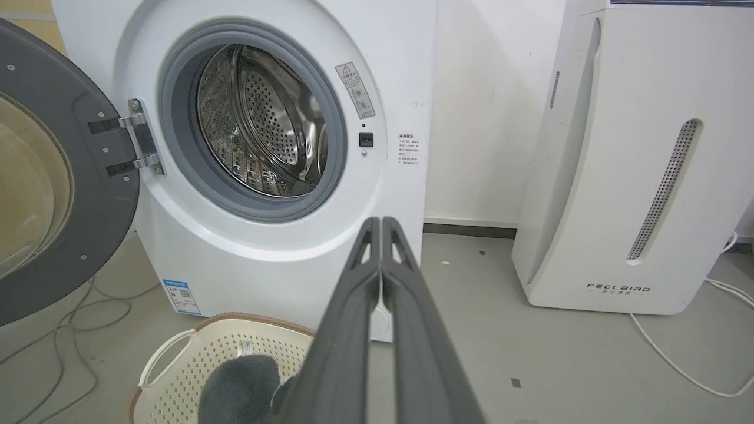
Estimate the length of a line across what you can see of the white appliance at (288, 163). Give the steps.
True size ≈ 53.0 cm
Endpoints: (104, 163), (426, 163)
Size in the image = 426 - 104 = 322 px
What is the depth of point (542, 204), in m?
0.686
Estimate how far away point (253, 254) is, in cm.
59.0
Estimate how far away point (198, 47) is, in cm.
43.2
